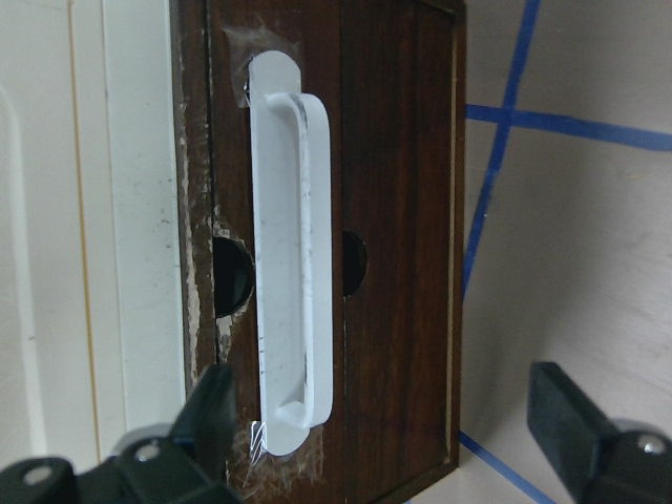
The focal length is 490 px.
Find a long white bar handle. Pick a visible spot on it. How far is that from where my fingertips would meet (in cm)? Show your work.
Where the fingertips would meet: pixel (379, 369), depth ≈ 15.9 cm
Long white bar handle: pixel (289, 272), depth ≈ 25.0 cm
Forward = object depth - fingertip depth = 25.0 - 15.9 = 9.1 cm
Right of the fingertips ≈ -3.9 cm
Down from the fingertips ≈ -2.7 cm
Total distance = √(forward² + right² + down²) = √(9.1² + (-3.9)² + (-2.7)²) = 10.3 cm
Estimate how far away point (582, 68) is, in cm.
29.0
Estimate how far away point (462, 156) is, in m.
0.35
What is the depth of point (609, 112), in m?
0.28
